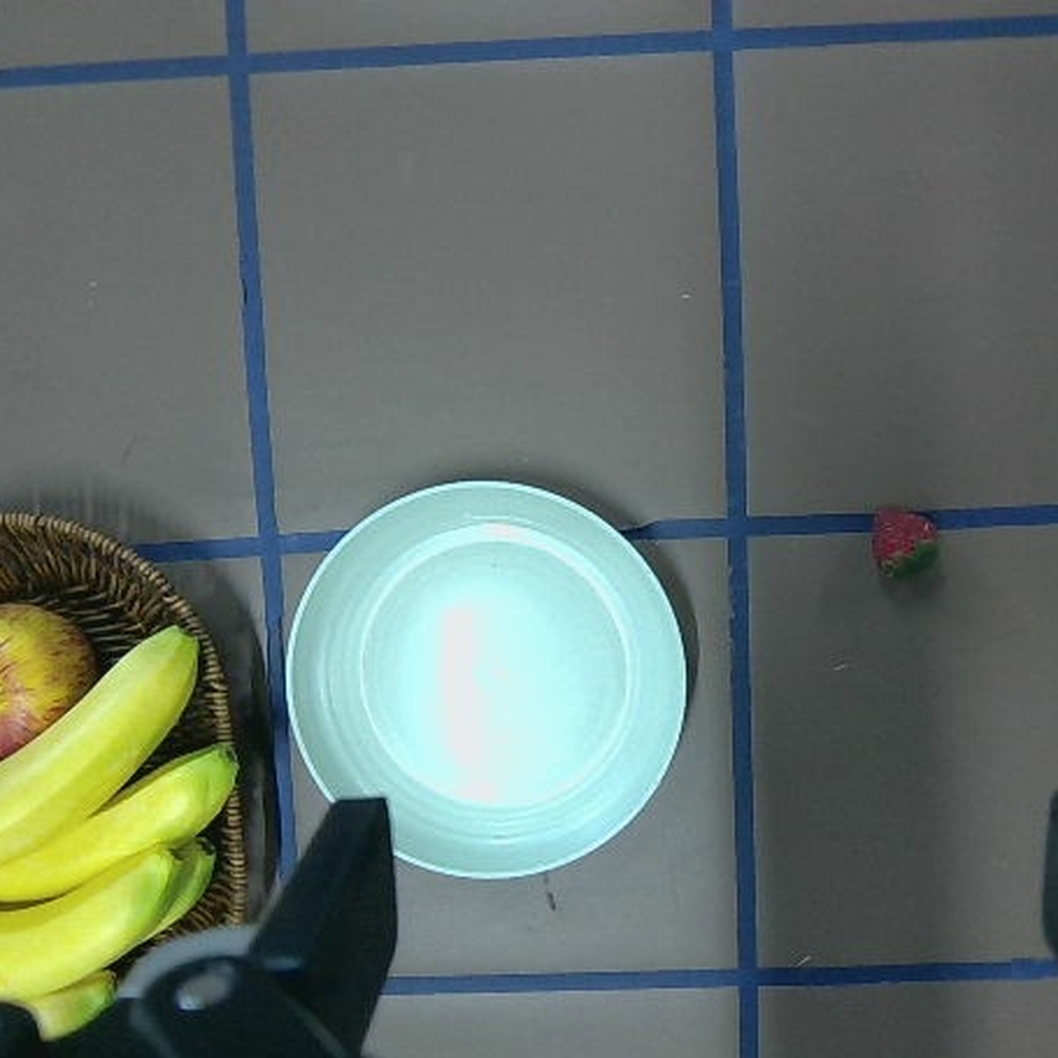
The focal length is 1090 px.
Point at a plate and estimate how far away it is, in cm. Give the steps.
Pixel: (489, 673)
Endpoints: (332, 549), (643, 805)
Size in pixels = sqrt((643 - 332)^2 + (805 - 549)^2) = 403 px
Actual size: about 19.8 cm
Distance = focal length * actual size / size in pixels = 1090 * 19.8 / 403 = 53.6 cm
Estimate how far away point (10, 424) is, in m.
0.550
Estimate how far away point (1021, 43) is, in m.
0.522
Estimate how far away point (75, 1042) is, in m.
0.100
